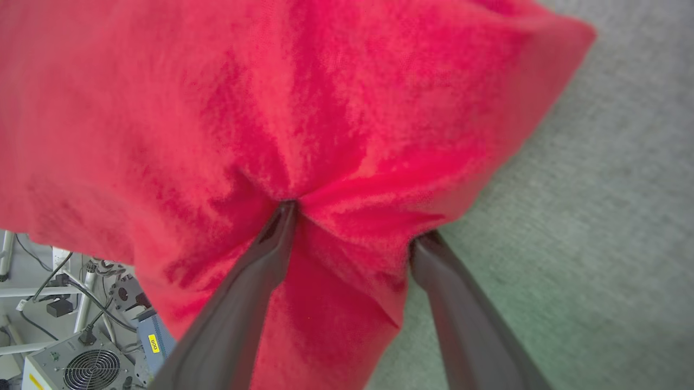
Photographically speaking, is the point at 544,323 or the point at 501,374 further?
the point at 544,323

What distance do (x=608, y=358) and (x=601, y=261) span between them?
0.100ft

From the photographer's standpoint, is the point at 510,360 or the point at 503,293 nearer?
the point at 510,360

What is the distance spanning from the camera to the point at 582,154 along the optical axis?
0.208 feet

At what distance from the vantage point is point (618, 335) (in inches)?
2.68

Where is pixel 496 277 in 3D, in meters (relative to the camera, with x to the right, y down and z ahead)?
(0.046, 0.026, 0.080)

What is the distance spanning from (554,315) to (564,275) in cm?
1.3

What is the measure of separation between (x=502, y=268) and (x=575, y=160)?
3.5cm

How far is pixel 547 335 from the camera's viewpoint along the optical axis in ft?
0.245

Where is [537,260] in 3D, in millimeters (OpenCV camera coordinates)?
(54, 19, 73)

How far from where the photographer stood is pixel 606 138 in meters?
0.061

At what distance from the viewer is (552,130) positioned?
66 millimetres

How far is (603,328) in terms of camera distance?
0.226ft

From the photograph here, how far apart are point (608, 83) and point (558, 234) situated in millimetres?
39

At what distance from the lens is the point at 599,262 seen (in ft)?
0.217

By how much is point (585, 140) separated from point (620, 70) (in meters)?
0.017

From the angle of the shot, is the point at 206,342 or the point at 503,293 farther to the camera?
the point at 503,293

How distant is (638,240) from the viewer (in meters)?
0.062

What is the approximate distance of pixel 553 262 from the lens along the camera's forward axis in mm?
71

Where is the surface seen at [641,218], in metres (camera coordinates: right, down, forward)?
(0.073, 0.006, 0.062)

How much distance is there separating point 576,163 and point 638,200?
0.67 inches
